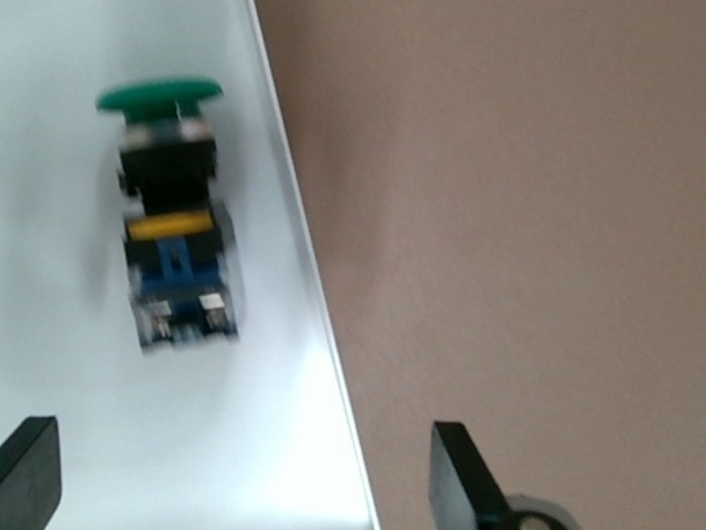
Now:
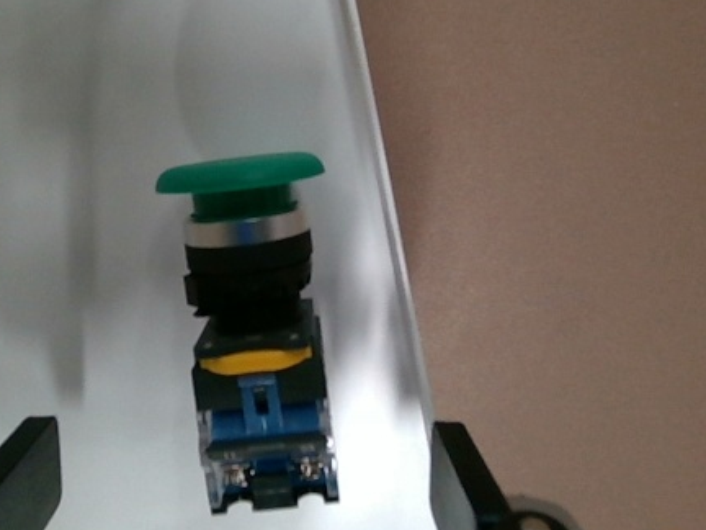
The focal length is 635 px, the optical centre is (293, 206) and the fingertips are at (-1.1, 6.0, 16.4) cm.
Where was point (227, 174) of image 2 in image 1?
[149, 95]
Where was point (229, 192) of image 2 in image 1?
[148, 105]
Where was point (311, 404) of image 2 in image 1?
[213, 261]
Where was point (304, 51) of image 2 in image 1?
[209, 8]
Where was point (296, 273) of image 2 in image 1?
[202, 166]
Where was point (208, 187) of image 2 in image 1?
[133, 101]
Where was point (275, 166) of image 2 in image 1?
[184, 88]
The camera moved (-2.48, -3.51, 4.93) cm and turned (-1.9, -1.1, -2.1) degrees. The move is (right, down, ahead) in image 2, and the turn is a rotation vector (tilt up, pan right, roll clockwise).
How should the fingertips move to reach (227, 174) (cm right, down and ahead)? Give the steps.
Same point in image 1: (149, 95)
Lens distortion: small
With the camera's turn undone = (149, 95) rotated by (1.9, 1.1, 2.1) degrees = (165, 69)
Disparity in y = 69 - 174 = -105 px
Pixels from centre = 69 - 206 = -137 px
Depth = (focal length * move down - pixels from centre * move ahead) / disparity = (635 * (-3.51) - (-137) * 4.93) / (-105) = (-2228.85 - (-675.41)) / (-105) = -1553.44 / (-105) = 14.8 cm
Right of the camera = (x - centre x) * depth / focal length = (227 - 293) * 14.8 / 635 = -1.5 cm
Down from the camera = (y - centre y) * depth / focal length = (174 - 206) * 14.8 / 635 = -0.7 cm
From the fingertips = (right, down, depth) - fingertips = (-1.5, -0.7, 14.8) - (-1.1, 6.0, 16.4) = (-0.4, -6.7, -1.6) cm
Is that point where the fingertips would close? no
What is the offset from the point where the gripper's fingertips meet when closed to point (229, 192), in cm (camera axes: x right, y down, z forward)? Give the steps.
Same point in image 1: (148, 105)
Lens distortion: small
With the camera's turn undone = (148, 105) rotated by (1.9, 1.1, 2.1) degrees = (164, 79)
Disparity in y = 79 - 192 = -113 px
Pixels from centre = 79 - 206 = -127 px
Depth = (focal length * move down - pixels from centre * move ahead) / disparity = (635 * (-3.51) - (-127) * 4.93) / (-113) = (-2228.85 - (-626.11)) / (-113) = -1602.74 / (-113) = 14.2 cm
Right of the camera = (x - centre x) * depth / focal length = (229 - 293) * 14.2 / 635 = -1.4 cm
Down from the camera = (y - centre y) * depth / focal length = (192 - 206) * 14.2 / 635 = -0.3 cm
From the fingertips = (right, down, depth) - fingertips = (-1.4, -0.3, 14.2) - (-1.1, 6.0, 16.4) = (-0.3, -6.3, -2.2) cm
Is that point where the fingertips would close? no
